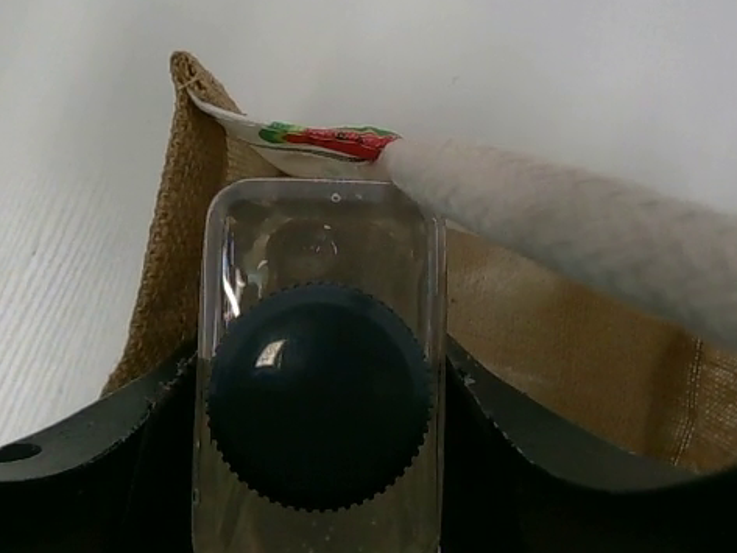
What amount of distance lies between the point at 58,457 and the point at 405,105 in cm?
25.1

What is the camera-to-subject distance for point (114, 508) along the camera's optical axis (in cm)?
6.8

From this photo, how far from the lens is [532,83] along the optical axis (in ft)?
0.971

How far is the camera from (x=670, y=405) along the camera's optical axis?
0.277 metres

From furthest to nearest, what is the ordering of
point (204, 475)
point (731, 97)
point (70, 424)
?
1. point (731, 97)
2. point (204, 475)
3. point (70, 424)

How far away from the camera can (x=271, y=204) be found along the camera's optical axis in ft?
0.403

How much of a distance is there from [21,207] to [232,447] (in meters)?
0.242

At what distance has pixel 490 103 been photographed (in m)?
0.295

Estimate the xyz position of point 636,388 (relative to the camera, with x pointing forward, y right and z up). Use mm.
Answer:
(283, 121, -50)

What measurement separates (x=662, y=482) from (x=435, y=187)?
0.213 feet

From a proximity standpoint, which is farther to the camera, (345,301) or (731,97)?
(731,97)

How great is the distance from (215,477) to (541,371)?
0.203 metres

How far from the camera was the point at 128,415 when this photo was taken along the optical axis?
3.47 inches

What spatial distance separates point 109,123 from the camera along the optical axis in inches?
11.19

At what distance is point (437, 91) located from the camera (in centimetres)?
29.3

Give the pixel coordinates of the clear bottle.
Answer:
[318,245]

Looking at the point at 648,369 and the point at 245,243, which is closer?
the point at 245,243

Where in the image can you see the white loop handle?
(586, 237)

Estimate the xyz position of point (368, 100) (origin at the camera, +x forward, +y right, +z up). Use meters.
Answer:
(0.291, 0.000, 0.085)
